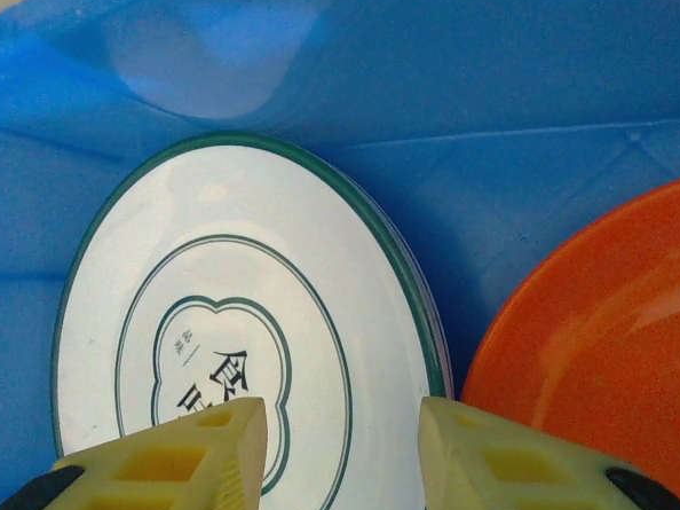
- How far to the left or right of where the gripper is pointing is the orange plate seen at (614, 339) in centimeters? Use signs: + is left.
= -7
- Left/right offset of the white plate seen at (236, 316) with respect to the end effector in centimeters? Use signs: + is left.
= 4
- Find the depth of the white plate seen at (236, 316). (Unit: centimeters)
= 16
